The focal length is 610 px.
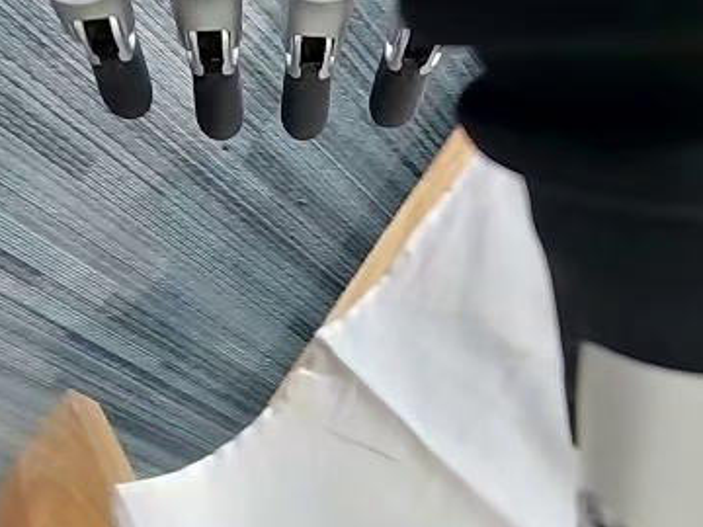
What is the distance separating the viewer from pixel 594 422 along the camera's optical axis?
0.254 feet

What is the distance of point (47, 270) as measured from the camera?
1.828ft

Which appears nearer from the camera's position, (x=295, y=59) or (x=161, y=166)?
(x=295, y=59)

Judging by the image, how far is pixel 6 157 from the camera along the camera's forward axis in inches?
20.05

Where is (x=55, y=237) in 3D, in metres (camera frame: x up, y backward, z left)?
(0.025, -0.553, 0.285)

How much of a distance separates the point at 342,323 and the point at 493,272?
99mm

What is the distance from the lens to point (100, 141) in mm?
550

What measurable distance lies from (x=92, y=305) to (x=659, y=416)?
60.0 centimetres

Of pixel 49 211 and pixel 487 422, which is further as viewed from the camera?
pixel 49 211

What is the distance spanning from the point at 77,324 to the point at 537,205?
60.1cm

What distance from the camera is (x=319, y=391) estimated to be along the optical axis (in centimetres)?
37.9

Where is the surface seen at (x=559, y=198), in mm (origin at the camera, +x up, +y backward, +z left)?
(7, -65, -20)

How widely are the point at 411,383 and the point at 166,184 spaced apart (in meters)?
0.365

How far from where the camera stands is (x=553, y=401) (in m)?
0.305

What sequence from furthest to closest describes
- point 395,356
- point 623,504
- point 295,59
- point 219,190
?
point 219,190 → point 395,356 → point 295,59 → point 623,504

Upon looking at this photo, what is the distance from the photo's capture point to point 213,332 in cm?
68.2

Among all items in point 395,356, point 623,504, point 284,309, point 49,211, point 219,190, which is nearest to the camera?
point 623,504

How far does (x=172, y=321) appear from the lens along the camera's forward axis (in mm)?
648

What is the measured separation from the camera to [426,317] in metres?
0.367

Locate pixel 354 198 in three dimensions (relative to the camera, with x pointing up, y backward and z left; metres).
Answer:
(0.078, -0.733, -0.002)

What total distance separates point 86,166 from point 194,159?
0.108m

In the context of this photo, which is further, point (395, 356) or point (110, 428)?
point (110, 428)
